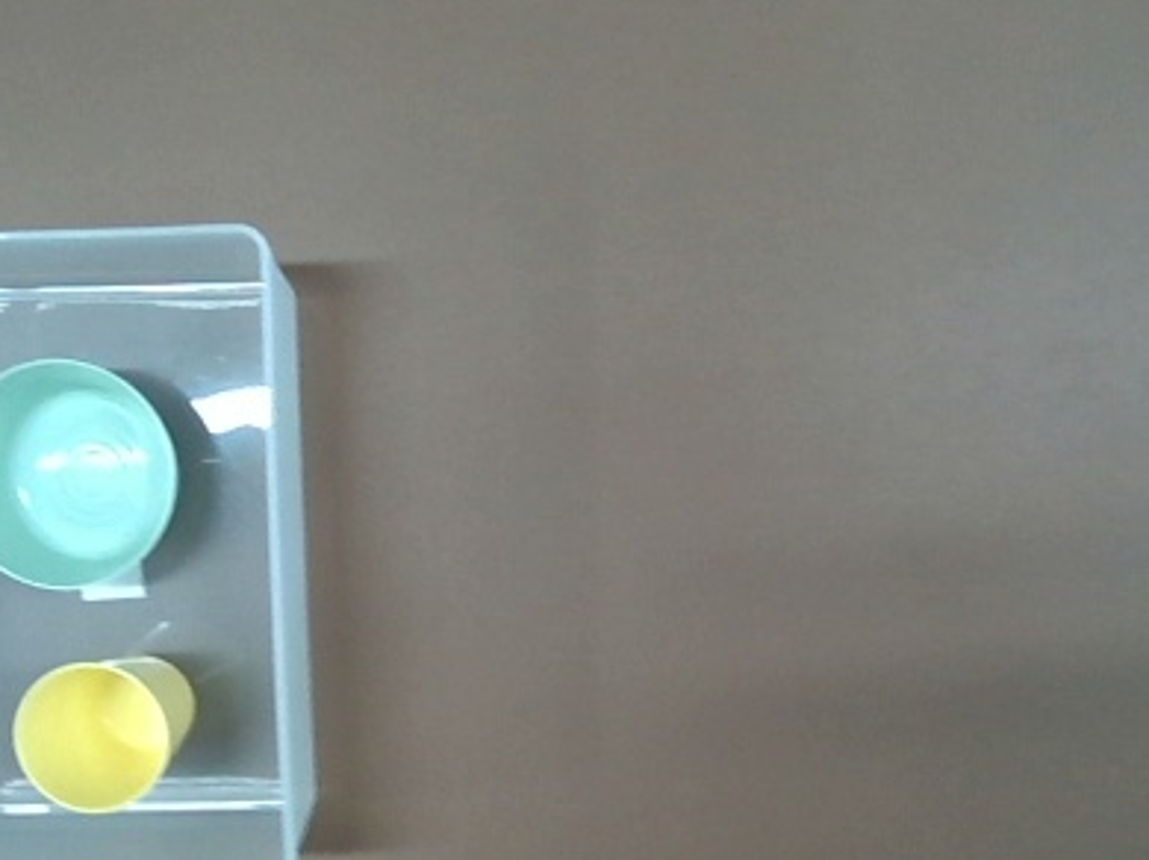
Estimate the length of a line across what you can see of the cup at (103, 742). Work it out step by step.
Physical size ≈ 7.7 cm
Endpoints: (103, 661), (103, 811)
Apparent size = 811 - 661 = 150 px
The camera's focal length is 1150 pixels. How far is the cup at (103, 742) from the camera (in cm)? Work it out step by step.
Depth = focal length × physical size / apparent size = 1150 × 7.7 / 150 = 59.0 cm
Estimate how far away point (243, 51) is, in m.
0.616
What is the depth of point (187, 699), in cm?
63.4
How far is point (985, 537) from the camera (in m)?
0.646
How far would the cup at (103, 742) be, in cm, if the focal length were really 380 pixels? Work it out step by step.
Depth = focal length × physical size / apparent size = 380 × 7.7 / 150 = 19.5 cm
